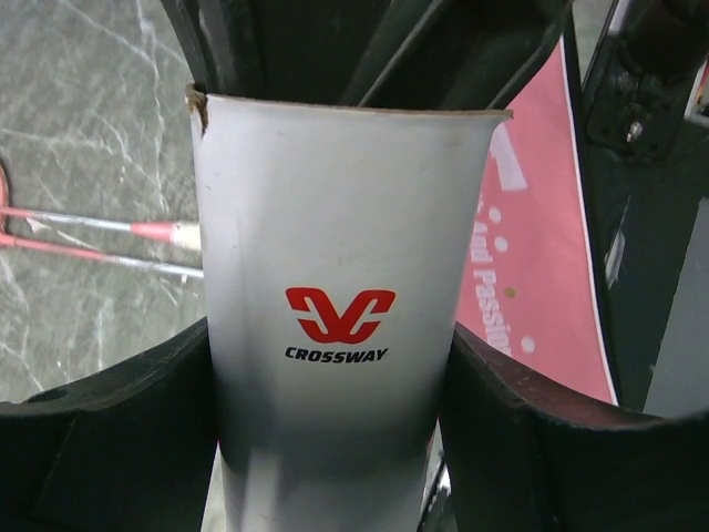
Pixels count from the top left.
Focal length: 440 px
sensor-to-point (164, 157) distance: 40.8 cm
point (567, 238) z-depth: 33.4 cm
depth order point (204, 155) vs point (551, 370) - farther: point (551, 370)
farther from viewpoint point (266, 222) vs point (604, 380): point (604, 380)
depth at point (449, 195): 7.9 cm
